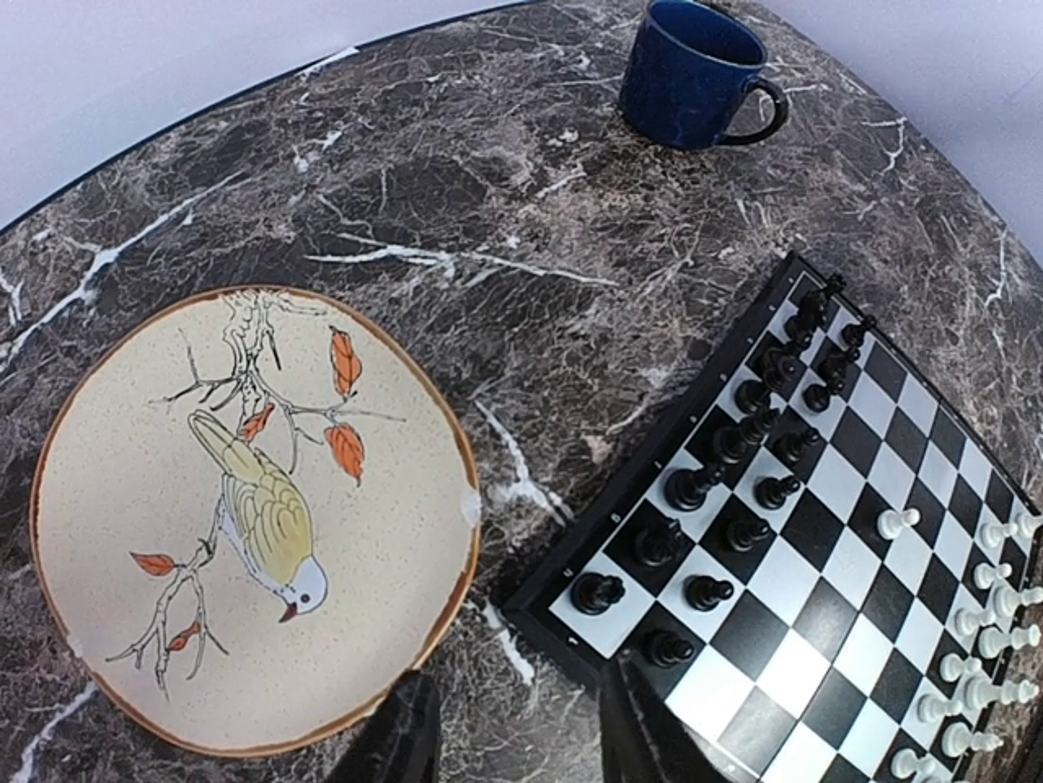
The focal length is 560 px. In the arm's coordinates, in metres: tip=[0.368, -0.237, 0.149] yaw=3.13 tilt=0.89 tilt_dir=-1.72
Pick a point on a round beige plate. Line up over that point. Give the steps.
Round beige plate: at (255, 493)
Spot straight below the gripper: (466, 669)
Gap right in the image: about -0.093 m
Gap up in the image: about 0.068 m
Image right, in the arm's axes = (cos(yaw), sin(yaw)) = (cos(3.13), sin(3.13)) = (-1.000, 0.012)
Image up, in the arm's axes = (-sin(yaw), cos(yaw)) = (-0.012, -1.000)
Move = gap right * image right + gap up * image up = -0.093 * (-1.000, 0.012) + 0.068 * (-0.012, -1.000) = (0.092, -0.069) m
New position = tip + move = (0.368, -0.237) + (0.092, -0.069) = (0.460, -0.306) m
Length of the move = sqrt(0.092^2 + (-0.069)^2) = 0.115 m
Lined up already (within 0.02 m)? 0.115 >= 0.02, so no
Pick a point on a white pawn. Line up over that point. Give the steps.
White pawn: at (892, 522)
Spot straight below the gripper: (466, 669)
Gap right in the image: about 0.215 m
Gap up in the image: about 0.050 m
Image right, in the arm's axes = (cos(yaw), sin(yaw)) = (cos(3.13), sin(3.13)) = (-1.000, 0.012)
Image up, in the arm's axes = (-sin(yaw), cos(yaw)) = (-0.012, -1.000)
Move = gap right * image right + gap up * image up = 0.215 * (-1.000, 0.012) + 0.050 * (-0.012, -1.000) = (-0.216, -0.047) m
New position = tip + move = (0.368, -0.237) + (-0.216, -0.047) = (0.152, -0.284) m
Length of the move = sqrt((-0.216)^2 + (-0.047)^2) = 0.221 m
Lined up already (within 0.02 m)? 0.221 >= 0.02, so no
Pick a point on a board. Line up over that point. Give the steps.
Board: at (809, 669)
Spot straight below the gripper: (466, 669)
Gap right in the image: about 0.155 m
Gap up in the image: about -0.015 m
Image right, in the arm's axes = (cos(yaw), sin(yaw)) = (cos(3.13), sin(3.13)) = (-1.000, 0.012)
Image up, in the arm's axes = (-sin(yaw), cos(yaw)) = (-0.012, -1.000)
Move = gap right * image right + gap up * image up = 0.155 * (-1.000, 0.012) + (-0.015) * (-0.012, -1.000) = (-0.155, 0.017) m
New position = tip + move = (0.368, -0.237) + (-0.155, 0.017) = (0.213, -0.220) m
Length of the move = sqrt((-0.155)^2 + 0.017^2) = 0.156 m
Lined up already (within 0.02 m)? 0.156 >= 0.02, so no
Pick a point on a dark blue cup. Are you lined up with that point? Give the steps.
Dark blue cup: at (696, 61)
Spot straight below the gripper: (466, 669)
Gap right in the image: about 0.127 m
Gap up in the image: about 0.319 m
Image right, in the arm's axes = (cos(yaw), sin(yaw)) = (cos(3.13), sin(3.13)) = (-1.000, 0.012)
Image up, in the arm's axes = (-sin(yaw), cos(yaw)) = (-0.012, -1.000)
Move = gap right * image right + gap up * image up = 0.127 * (-1.000, 0.012) + 0.319 * (-0.012, -1.000) = (-0.131, -0.317) m
New position = tip + move = (0.368, -0.237) + (-0.131, -0.317) = (0.237, -0.554) m
Length of the move = sqrt((-0.131)^2 + (-0.317)^2) = 0.343 m
Lined up (within 0.02 m)? 0.343 >= 0.02, so no
